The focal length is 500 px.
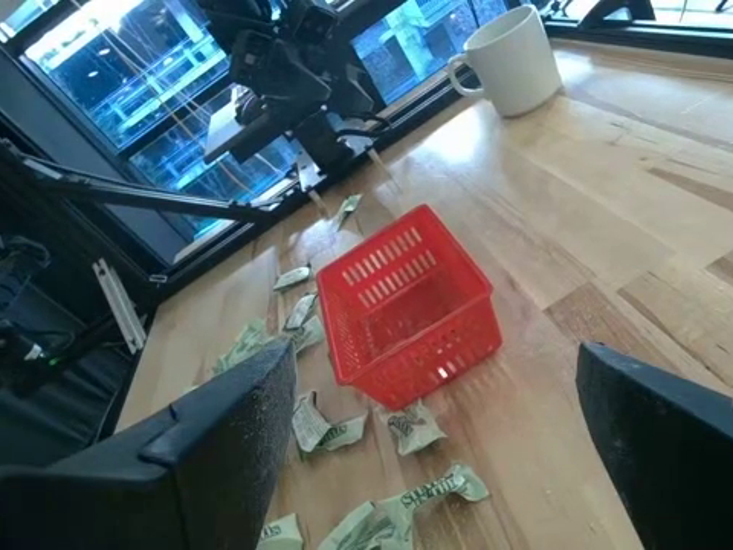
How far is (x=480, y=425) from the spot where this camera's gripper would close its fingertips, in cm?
20.6

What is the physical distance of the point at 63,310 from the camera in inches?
29.40

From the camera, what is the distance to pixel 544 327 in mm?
324

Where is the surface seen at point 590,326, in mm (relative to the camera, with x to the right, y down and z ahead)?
(141, 32, 303)

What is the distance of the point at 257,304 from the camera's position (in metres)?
0.59

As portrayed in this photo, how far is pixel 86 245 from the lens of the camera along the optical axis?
0.70 meters

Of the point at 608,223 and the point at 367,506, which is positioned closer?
the point at 367,506

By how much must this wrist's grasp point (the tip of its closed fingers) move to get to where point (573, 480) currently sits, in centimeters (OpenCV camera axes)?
(8.7, 8.4, 13.2)

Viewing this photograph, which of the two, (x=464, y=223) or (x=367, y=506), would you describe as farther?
(x=464, y=223)

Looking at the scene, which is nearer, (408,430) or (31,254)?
(408,430)

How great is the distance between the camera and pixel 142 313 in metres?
0.78

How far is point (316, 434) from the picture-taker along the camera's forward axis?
0.35 metres

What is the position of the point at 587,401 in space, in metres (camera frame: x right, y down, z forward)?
(0.045, 0.026, 0.098)

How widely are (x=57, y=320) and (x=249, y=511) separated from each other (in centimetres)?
76.4

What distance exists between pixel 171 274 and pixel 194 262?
0.05 meters

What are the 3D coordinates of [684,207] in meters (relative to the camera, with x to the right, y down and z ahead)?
(0.221, -0.047, 0.329)

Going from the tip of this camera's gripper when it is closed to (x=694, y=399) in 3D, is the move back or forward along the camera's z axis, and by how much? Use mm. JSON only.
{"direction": "back", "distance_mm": 34}

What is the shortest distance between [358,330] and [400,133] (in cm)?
41.7

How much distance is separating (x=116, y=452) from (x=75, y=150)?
0.89 meters

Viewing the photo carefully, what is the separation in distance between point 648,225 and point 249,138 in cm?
46.3

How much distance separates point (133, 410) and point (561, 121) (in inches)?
22.43

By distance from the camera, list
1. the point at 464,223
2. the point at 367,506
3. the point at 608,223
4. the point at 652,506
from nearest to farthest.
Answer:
the point at 652,506
the point at 367,506
the point at 608,223
the point at 464,223

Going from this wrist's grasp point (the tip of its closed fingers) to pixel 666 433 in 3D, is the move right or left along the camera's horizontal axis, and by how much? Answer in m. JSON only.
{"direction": "right", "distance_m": 0.030}

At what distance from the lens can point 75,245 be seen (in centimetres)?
70.1

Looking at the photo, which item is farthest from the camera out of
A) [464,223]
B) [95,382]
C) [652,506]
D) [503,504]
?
[95,382]

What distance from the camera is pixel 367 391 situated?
12.54 inches

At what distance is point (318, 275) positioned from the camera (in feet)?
1.36
